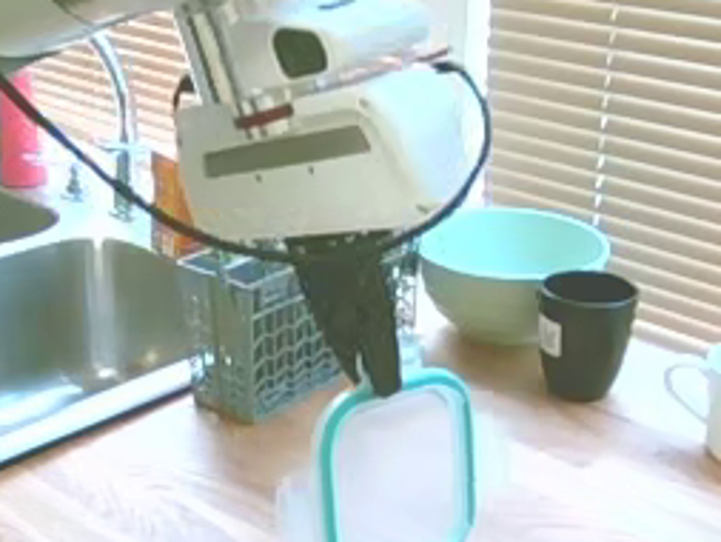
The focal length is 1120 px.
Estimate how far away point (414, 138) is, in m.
0.53
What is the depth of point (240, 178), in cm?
62.7
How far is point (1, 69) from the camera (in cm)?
55.1
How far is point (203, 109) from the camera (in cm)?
62.4
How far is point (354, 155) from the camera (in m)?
0.55
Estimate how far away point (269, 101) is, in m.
0.57
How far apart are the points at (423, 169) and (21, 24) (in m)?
0.19
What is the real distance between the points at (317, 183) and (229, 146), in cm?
7.3
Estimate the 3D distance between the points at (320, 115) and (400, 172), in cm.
5.5
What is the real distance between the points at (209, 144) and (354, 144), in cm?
11.9
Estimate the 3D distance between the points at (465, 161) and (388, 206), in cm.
4.3
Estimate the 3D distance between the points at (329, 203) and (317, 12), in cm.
9.5
